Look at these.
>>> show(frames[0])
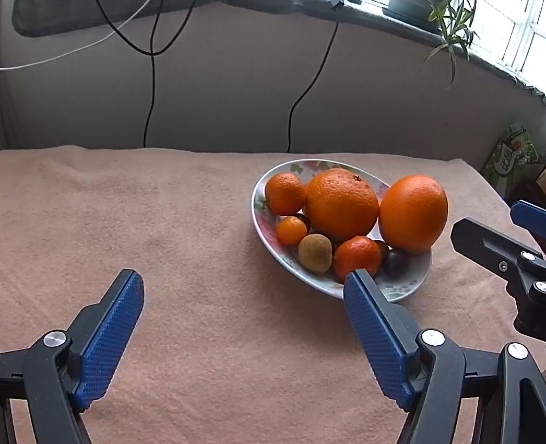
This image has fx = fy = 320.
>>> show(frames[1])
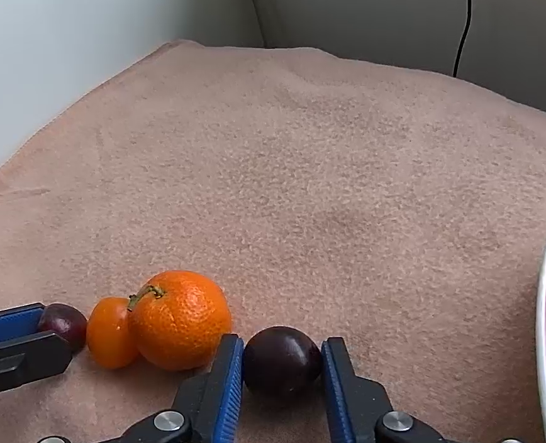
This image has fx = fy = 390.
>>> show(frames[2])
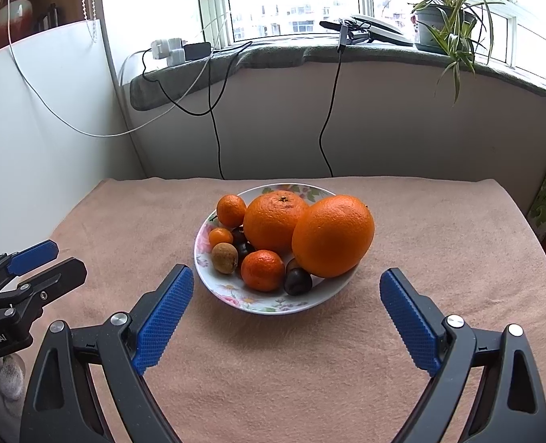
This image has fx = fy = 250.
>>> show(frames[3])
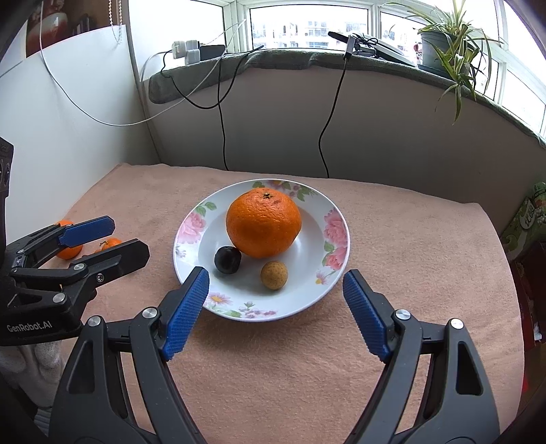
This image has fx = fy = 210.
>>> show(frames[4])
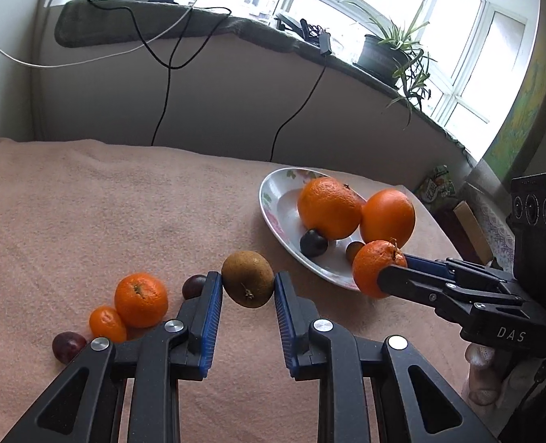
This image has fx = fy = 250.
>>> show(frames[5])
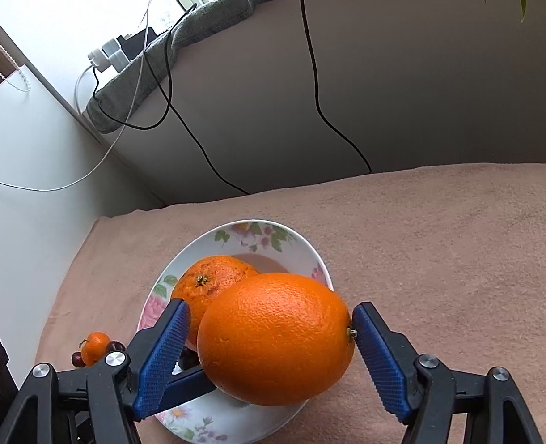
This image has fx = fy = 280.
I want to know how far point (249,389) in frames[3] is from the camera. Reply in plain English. It's roughly 4.9 inches from the lens.
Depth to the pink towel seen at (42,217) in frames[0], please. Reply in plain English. It's 9.5 inches away.
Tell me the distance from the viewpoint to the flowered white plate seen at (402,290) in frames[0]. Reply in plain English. Approximately 9.8 inches.
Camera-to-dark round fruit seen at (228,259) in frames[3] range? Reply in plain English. The depth is 7.8 inches.
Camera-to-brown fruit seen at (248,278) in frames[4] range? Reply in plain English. Depth: 4.5 inches.
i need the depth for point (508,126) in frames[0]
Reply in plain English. 28.9 inches from the camera.
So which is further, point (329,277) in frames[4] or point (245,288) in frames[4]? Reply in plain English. The more distant is point (329,277) in frames[4].
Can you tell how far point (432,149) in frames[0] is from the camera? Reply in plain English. It's roughly 27.4 inches from the lens.
